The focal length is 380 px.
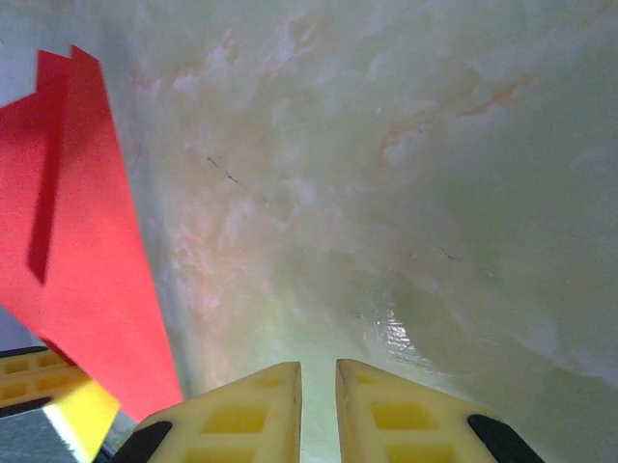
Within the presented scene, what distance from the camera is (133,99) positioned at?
16.7 cm

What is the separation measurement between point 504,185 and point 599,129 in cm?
1.8

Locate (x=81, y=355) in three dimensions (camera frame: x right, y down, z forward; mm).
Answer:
(-98, 53, 159)

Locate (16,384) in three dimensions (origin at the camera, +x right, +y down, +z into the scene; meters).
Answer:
(-0.116, 0.060, 0.147)

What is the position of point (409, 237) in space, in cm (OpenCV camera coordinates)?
(2.4, 0.1, 9.2)

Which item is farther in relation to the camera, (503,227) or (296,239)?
(296,239)

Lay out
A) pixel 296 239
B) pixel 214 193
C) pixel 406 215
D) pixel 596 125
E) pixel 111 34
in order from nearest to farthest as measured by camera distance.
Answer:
pixel 596 125
pixel 406 215
pixel 296 239
pixel 214 193
pixel 111 34

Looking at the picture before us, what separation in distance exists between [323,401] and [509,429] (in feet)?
0.26

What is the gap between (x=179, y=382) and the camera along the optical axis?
20.9cm

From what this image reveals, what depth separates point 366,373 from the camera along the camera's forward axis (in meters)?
0.08

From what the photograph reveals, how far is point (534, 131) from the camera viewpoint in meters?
0.07

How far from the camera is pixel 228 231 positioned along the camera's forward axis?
142 millimetres

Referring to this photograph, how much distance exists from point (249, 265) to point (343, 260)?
0.146 feet

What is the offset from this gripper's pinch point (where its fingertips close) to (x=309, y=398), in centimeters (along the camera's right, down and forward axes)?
(-0.3, 2.3, 4.1)

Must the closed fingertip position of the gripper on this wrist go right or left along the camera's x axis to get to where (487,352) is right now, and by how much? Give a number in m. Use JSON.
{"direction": "right", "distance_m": 0.039}

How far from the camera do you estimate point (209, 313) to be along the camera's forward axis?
6.59 inches

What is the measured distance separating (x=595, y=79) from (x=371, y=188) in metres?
0.05

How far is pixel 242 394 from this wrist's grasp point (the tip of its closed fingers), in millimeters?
25

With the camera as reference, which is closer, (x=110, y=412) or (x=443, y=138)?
(x=443, y=138)

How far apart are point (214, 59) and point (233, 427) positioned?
0.11m

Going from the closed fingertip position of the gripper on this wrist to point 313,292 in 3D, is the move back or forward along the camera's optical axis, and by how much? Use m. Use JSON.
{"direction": "forward", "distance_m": 0.027}

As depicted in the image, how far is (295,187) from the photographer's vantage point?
0.11 m

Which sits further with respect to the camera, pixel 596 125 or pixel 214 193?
pixel 214 193

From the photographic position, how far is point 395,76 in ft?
0.28

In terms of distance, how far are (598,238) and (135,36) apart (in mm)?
173

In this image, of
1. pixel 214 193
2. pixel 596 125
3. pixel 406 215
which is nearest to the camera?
pixel 596 125

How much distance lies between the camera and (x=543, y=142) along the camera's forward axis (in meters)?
0.07
